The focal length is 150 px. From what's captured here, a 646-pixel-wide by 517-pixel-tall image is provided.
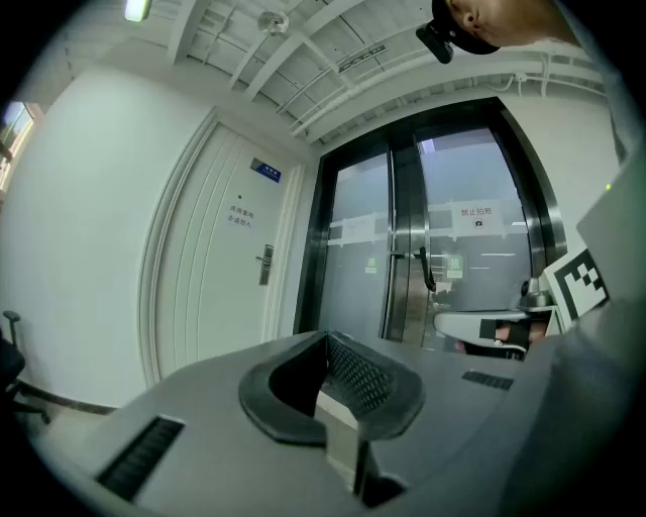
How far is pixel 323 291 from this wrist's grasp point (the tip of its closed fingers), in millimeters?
1314

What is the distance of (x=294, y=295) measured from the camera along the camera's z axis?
139.7 cm

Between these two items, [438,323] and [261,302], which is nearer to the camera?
[438,323]

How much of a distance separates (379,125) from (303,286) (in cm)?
175.9

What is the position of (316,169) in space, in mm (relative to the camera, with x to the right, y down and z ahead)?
(-77, -1030, 1612)

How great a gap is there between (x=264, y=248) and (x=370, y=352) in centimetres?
126.4

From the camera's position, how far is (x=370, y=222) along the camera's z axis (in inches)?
47.03

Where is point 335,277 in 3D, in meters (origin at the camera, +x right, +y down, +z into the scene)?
(0.111, 0.170, 1.339)

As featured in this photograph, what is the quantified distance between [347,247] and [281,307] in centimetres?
78.7

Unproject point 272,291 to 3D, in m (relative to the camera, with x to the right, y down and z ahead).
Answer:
(-0.431, 0.281, 1.232)

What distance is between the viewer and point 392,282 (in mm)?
949

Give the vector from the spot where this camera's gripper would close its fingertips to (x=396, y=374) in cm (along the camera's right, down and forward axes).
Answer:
(2.3, -0.5, -5.9)

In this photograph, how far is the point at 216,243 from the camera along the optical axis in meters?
0.943

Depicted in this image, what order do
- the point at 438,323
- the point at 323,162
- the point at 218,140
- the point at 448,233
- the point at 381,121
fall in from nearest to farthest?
the point at 438,323 → the point at 448,233 → the point at 218,140 → the point at 381,121 → the point at 323,162

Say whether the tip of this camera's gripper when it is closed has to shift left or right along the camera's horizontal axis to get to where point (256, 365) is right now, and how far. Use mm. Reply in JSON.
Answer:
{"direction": "left", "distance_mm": 39}

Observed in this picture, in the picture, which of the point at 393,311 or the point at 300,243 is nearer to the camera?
the point at 393,311

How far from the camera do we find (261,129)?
1092 millimetres

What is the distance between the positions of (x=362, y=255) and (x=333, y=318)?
0.593m

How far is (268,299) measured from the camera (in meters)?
1.218

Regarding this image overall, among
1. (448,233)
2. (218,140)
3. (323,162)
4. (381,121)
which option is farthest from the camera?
(323,162)

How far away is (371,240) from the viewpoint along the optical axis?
3.795 ft

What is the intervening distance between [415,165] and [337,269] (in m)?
1.082

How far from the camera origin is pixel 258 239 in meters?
1.183

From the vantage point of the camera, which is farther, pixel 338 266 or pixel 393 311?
pixel 338 266

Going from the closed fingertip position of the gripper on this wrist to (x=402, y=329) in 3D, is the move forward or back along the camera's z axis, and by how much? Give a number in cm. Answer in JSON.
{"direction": "forward", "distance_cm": 73.5}

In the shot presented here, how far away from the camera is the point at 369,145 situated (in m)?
1.312

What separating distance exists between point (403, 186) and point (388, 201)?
0.577 ft
